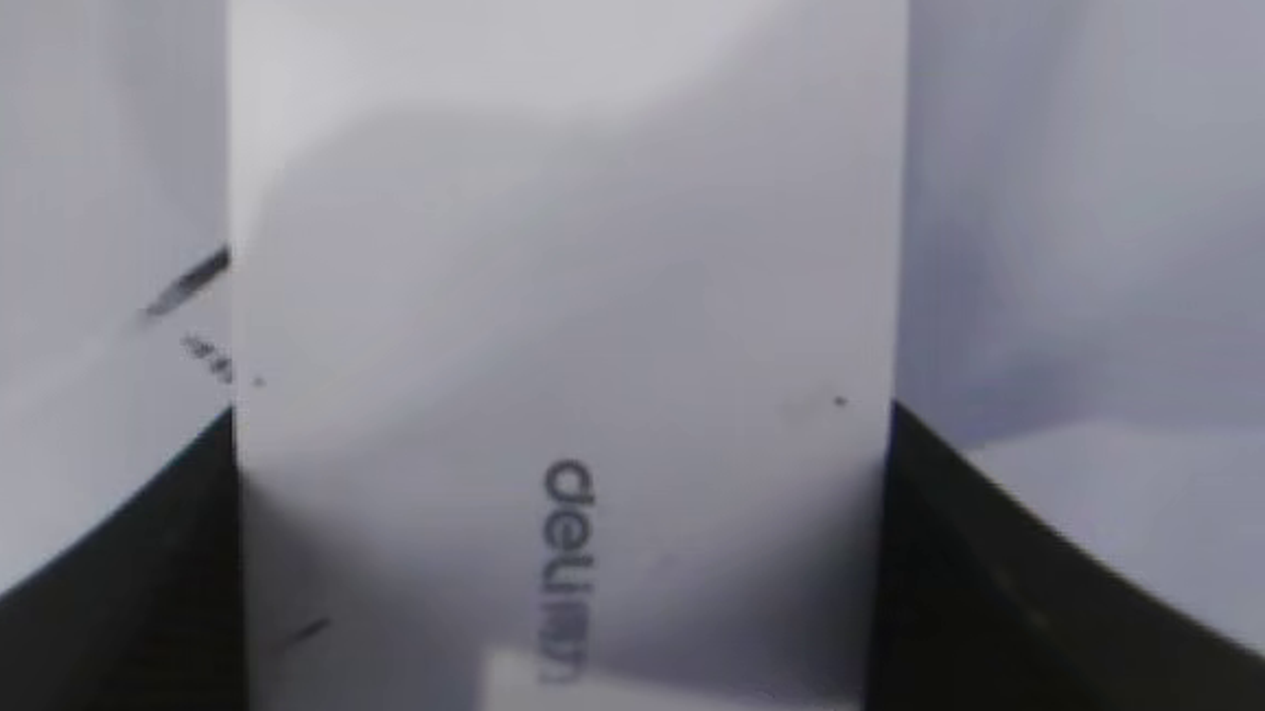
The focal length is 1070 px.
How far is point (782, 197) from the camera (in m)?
0.10
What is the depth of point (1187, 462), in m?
0.14
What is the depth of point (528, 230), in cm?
10.0
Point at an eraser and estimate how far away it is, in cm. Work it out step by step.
Position in the image: (565, 143)
Edge pixels: (233, 313), (896, 313)
Size in pixels = 896 - 233 = 663 px
Physical size: about 6.2 cm
Depth = focal length * physical size / size in pixels = 1070 * 6.2 / 663 = 10.0 cm
